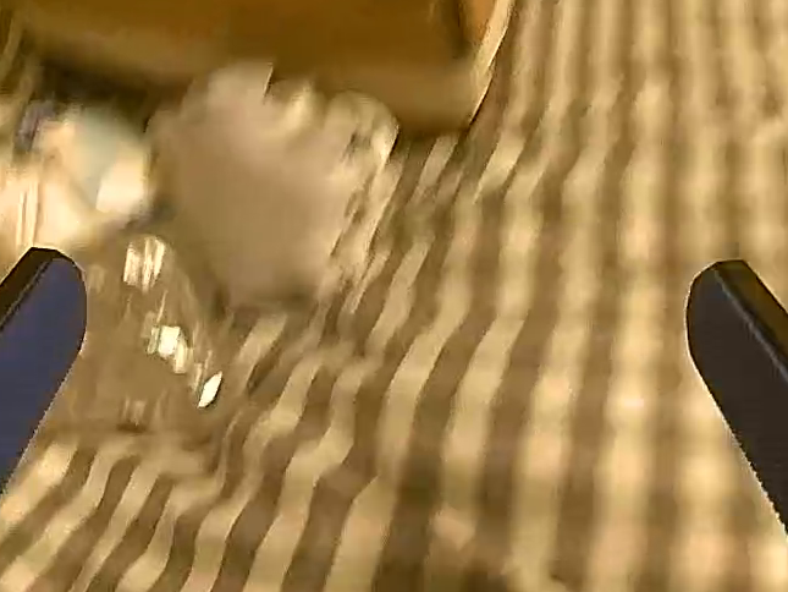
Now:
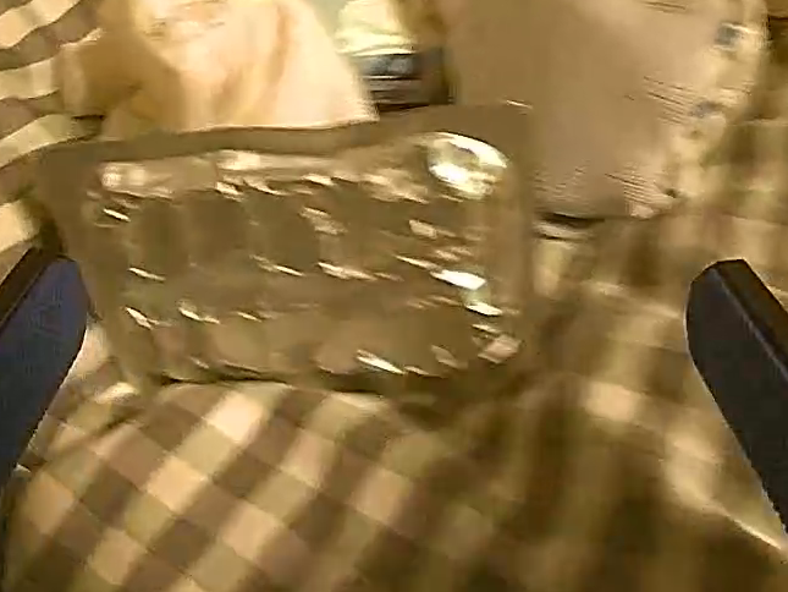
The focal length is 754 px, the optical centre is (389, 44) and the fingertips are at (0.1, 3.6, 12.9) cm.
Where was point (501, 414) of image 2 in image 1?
[221, 438]
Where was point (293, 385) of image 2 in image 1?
[85, 433]
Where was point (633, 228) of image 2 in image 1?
[322, 303]
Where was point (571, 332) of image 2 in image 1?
[268, 377]
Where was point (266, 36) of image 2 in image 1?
[31, 211]
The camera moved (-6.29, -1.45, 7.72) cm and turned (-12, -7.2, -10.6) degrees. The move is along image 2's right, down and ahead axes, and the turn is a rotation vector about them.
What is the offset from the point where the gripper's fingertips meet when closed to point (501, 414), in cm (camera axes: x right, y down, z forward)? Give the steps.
Same point in image 1: (221, 438)
Lens distortion: too large to triangulate
Depth by eye ≈ 14.2 cm
Right of the camera ≈ 2.3 cm
Down from the camera ≈ 7.7 cm
From the fingertips = (right, down, depth) − fingertips = (2.3, 7.7, 14.2) − (0.1, 3.6, 12.9) = (2.2, 4.1, 1.3) cm
Between the fingers? no
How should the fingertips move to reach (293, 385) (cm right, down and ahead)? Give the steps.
Same point in image 1: (85, 433)
Lens distortion: too large to triangulate
Depth by eye ≈ 15.0 cm
Right of the camera ≈ -2.1 cm
Down from the camera ≈ 7.4 cm
From the fingertips = (right, down, depth) − fingertips = (-2.1, 7.4, 15.0) − (0.1, 3.6, 12.9) = (-2.2, 3.8, 2.1) cm
Between the fingers? no
